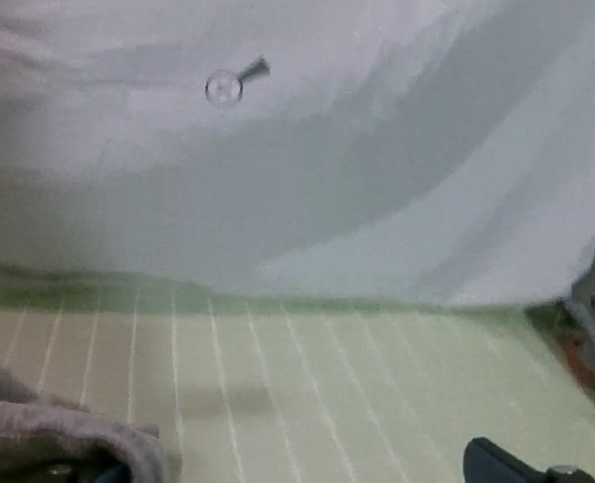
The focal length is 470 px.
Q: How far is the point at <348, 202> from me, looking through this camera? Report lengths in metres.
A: The estimated depth of the point at <348, 202> from the camera is 0.43 m.
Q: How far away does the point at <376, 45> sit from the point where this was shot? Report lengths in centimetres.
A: From where the picture was taken, the point at <376, 45> is about 36 cm away.
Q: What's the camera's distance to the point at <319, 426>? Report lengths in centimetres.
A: The point at <319, 426> sits 33 cm from the camera.
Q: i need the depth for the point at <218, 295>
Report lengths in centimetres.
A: The point at <218, 295> appears at a camera distance of 47 cm.
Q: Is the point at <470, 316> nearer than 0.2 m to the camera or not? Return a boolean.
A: false
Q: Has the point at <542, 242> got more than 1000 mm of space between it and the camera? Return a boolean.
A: false
